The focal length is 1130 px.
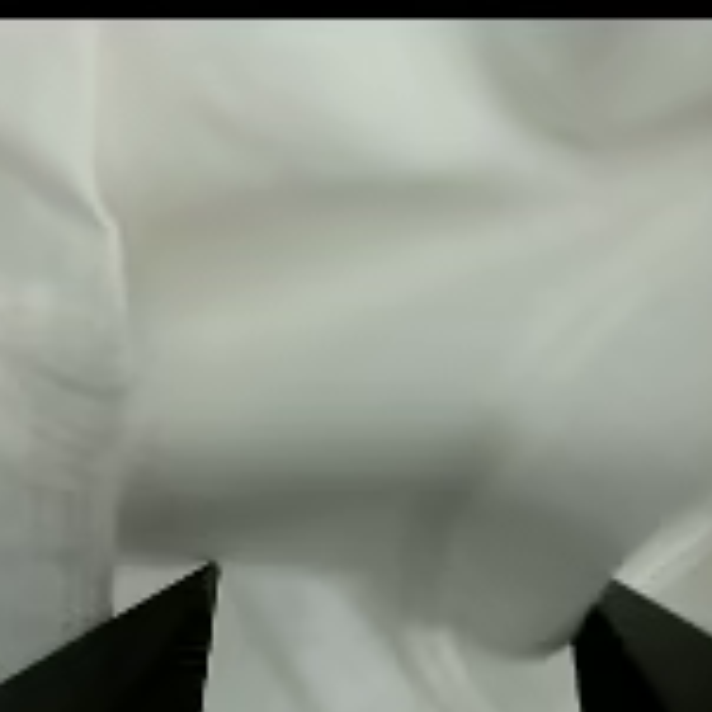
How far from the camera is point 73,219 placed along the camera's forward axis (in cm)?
15.8

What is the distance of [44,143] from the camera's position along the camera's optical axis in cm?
15.3

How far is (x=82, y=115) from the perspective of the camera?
0.152 m

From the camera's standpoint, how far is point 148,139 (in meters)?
0.156

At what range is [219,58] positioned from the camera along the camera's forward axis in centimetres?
15.2

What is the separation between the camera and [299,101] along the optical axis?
0.155 metres

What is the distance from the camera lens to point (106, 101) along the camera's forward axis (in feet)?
0.500

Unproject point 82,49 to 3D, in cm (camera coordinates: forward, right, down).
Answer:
(14.9, -3.5, -3.9)

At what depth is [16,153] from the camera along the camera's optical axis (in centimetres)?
15.2

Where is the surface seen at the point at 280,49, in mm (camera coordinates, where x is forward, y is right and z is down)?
(153, -10, -40)

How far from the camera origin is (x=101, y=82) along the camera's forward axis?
0.151 metres

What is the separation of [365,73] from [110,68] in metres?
0.034

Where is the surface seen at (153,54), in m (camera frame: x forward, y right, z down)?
(0.151, -0.026, -0.039)
